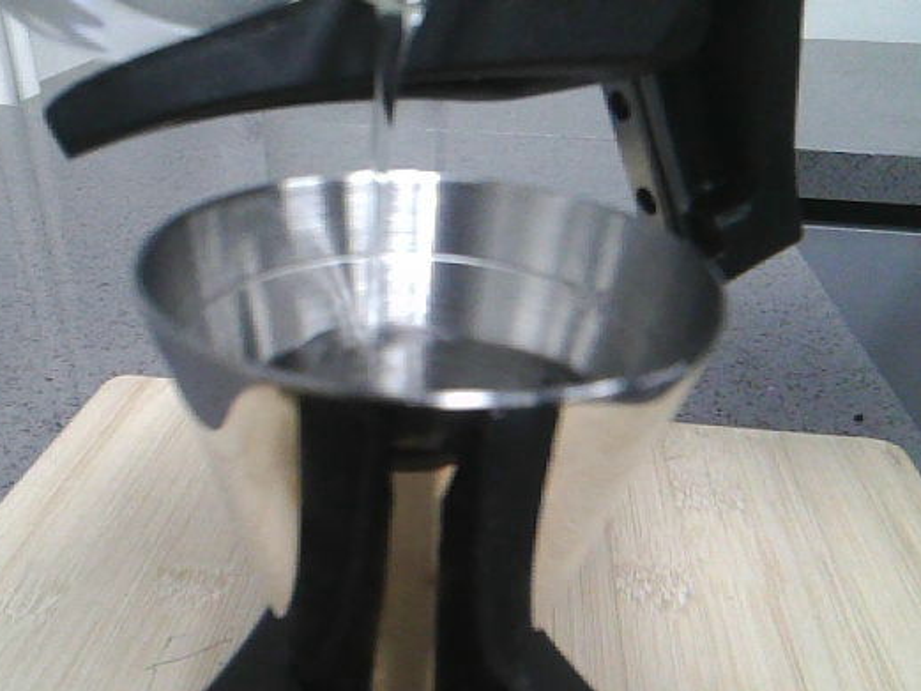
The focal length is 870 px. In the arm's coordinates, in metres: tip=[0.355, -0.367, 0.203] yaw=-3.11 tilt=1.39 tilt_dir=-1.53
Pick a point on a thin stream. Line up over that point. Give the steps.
Thin stream: pixel (389, 106)
Where the gripper would land: (395, 636)
Gap right in the image ≈ 0.001 m
Gap up in the image ≈ 0.023 m
Image right, in the arm's axes = (cos(yaw), sin(yaw)) = (cos(-3.11), sin(-3.11)) = (-1.000, -0.032)
Image up, in the arm's axes = (-sin(yaw), cos(yaw)) = (0.032, -1.000)
Move = gap right · image right + gap up · image up = 0.001 · (-1.000, -0.032) + 0.023 · (0.032, -1.000) = (0.000, -0.023) m
Target = tip + move = (0.355, -0.367) + (0.000, -0.023) = (0.355, -0.390) m
Length of the move = √(0.000² + (-0.023)²) = 0.023 m
Already lined up (within 0.02 m)? 0.023 ≥ 0.02, so no
